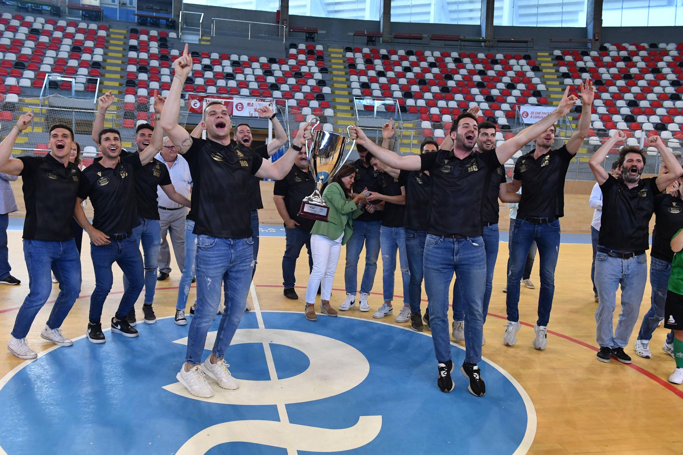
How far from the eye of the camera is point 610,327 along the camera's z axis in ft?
16.2

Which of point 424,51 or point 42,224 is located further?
point 424,51

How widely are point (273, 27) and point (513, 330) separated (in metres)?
26.8

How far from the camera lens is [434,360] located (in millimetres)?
4793

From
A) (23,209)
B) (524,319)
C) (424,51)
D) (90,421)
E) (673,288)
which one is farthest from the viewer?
(424,51)

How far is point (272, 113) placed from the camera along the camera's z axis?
4.42 meters

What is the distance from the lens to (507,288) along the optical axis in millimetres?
5219

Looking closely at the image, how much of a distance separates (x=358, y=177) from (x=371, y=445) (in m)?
3.68

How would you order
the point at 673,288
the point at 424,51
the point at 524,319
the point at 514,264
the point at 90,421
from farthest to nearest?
the point at 424,51
the point at 524,319
the point at 514,264
the point at 673,288
the point at 90,421

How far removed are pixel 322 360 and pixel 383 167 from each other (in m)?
2.37

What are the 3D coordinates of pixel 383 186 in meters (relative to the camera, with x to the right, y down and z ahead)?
(0.51, -0.49, 6.03)

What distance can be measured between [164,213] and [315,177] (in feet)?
9.87

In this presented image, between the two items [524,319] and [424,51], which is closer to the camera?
[524,319]

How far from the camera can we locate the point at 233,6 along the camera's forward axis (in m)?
28.8

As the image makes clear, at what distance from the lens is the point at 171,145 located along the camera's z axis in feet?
20.0

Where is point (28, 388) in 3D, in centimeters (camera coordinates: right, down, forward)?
(-240, 123, 380)

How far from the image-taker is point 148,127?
220 inches

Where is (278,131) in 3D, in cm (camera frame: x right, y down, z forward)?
(-58, -89, 461)

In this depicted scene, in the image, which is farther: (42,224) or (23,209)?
(23,209)

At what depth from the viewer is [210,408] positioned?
12.0 feet

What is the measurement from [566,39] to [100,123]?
3077 centimetres

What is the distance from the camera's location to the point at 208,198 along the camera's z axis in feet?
12.3

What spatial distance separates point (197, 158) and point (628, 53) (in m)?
31.1
